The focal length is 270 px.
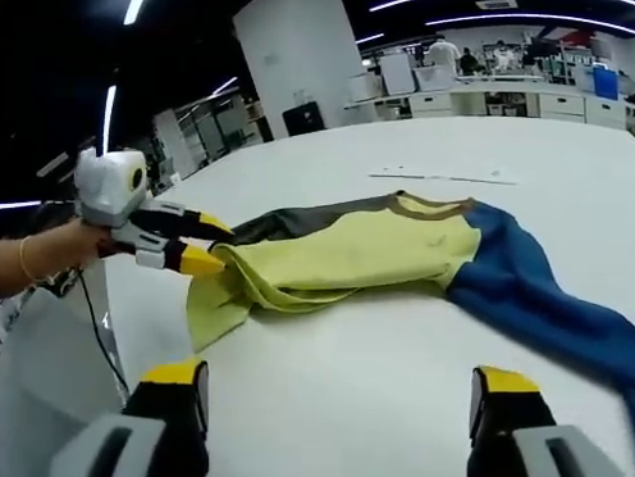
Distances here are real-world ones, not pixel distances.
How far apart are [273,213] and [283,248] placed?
173mm

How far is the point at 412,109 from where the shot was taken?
2.062 m

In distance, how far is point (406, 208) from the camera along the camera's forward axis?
1.256 feet

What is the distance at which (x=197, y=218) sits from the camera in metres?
0.294

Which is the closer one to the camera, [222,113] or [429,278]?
[429,278]

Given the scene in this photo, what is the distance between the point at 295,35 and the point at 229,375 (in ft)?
10.216

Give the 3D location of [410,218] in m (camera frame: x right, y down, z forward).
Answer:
(0.128, -0.028, 0.357)

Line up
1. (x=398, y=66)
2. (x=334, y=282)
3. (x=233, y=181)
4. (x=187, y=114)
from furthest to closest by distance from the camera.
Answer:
(x=187, y=114) → (x=398, y=66) → (x=233, y=181) → (x=334, y=282)

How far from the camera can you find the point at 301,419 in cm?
17.4

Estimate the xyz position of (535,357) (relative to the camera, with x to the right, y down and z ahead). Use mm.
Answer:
(167, 92, 142)

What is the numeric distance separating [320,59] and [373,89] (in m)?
0.779

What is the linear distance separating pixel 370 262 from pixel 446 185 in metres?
0.247

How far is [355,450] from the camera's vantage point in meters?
0.141

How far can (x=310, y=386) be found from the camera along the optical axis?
19.9 centimetres

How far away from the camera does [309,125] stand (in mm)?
2646

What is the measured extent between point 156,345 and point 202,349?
93 mm

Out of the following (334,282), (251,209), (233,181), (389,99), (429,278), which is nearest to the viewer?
(429,278)

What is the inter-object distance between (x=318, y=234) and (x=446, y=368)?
10.05 inches

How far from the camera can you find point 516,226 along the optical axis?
235 millimetres

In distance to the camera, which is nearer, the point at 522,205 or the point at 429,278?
the point at 429,278

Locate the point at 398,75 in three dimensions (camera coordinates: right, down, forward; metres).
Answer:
(0.700, -1.460, 2.007)

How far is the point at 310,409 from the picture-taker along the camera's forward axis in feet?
0.592

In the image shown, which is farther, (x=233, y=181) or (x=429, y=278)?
(x=233, y=181)
